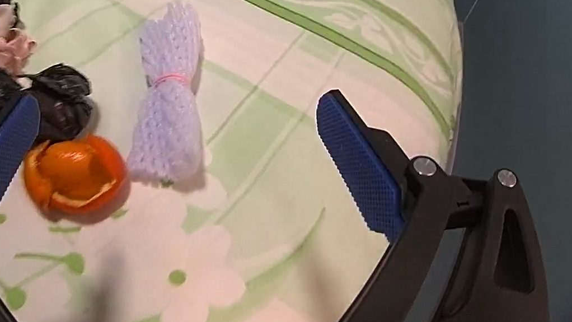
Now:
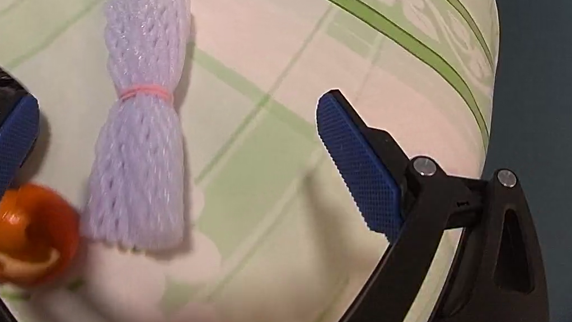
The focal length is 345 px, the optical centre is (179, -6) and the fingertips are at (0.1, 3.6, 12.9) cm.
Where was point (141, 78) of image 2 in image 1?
[169, 69]
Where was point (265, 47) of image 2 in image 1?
[253, 57]
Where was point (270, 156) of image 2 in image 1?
[259, 125]
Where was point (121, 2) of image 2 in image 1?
[151, 26]
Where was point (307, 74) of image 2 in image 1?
[284, 73]
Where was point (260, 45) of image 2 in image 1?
[250, 56]
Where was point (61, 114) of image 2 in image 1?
[108, 99]
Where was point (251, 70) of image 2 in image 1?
[244, 71]
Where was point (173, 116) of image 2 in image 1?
[191, 93]
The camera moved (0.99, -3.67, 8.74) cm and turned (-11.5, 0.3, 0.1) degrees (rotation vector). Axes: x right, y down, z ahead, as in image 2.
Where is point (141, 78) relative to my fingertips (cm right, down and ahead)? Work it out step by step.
Same point in image 1: (169, 69)
Lens distortion: small
Corrected for the turn = (169, 69) rotated by (11.5, -0.3, -0.1) degrees = (168, -1)
Parallax in y = -1 − 78 = -79 px
Pixels from centre = -1 − (-6) = 5 px
Depth = (focal length × move down − pixels from centre × move ahead) / parallax = (345 × (-3.67) − 5 × 8.74) / (-79) = (-1266.15 − 43.7) / (-79) = -1309.85 / (-79) = 16.6 cm
Right of the camera = (x − centre x) × depth / focal length = (141 − 179) × 16.6 / 345 = -1.8 cm
Down from the camera = (y − centre y) × depth / focal length = (78 − (-6)) × 16.6 / 345 = 4.0 cm
From the fingertips = (right, down, depth) − fingertips = (-1.8, 4.0, 16.6) − (0.1, 3.6, 12.9) = (-1.9, 0.4, 3.7) cm
Would the fingertips close on that exact spot? no
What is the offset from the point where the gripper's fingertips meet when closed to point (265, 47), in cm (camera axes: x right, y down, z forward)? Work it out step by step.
Same point in image 1: (253, 57)
Lens distortion: small
Corrected for the turn = (253, 57) rotated by (11.5, -0.3, -0.1) degrees = (250, -13)
Parallax in y = -13 − 47 = -60 px
Pixels from centre = -13 − (-6) = -7 px
Depth = (focal length × move down − pixels from centre × move ahead) / parallax = (345 × (-3.67) − (-7) × 8.74) / (-60) = (-1266.15 − (-61.18)) / (-60) = -1204.97 / (-60) = 20.1 cm
Right of the camera = (x − centre x) × depth / focal length = (265 − 179) × 20.1 / 345 = 5.0 cm
Down from the camera = (y − centre y) × depth / focal length = (47 − (-6)) × 20.1 / 345 = 3.1 cm
From the fingertips = (right, down, depth) − fingertips = (5.0, 3.1, 20.1) − (0.1, 3.6, 12.9) = (4.9, -0.5, 7.2) cm
Would the fingertips close on that exact spot? no
